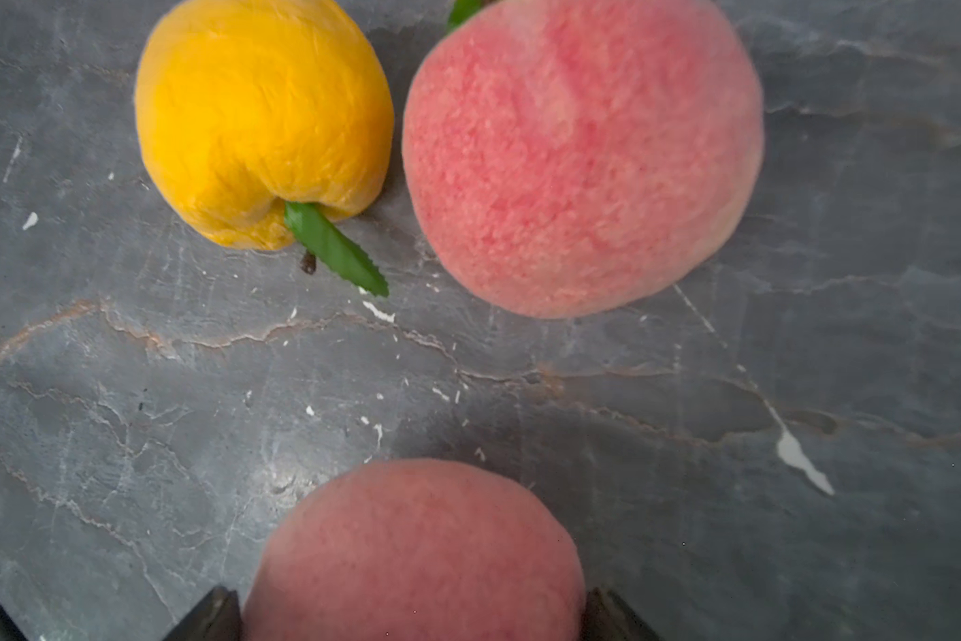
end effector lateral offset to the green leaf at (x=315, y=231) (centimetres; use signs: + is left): 3.6
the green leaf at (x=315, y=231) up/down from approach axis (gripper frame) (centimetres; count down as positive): -4.1
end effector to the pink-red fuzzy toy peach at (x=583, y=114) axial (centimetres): 2.5
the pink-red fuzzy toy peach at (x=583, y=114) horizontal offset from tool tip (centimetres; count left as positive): -2.5
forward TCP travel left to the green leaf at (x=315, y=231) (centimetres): 7.3
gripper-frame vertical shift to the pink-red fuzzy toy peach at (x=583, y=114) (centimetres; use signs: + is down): -7.8
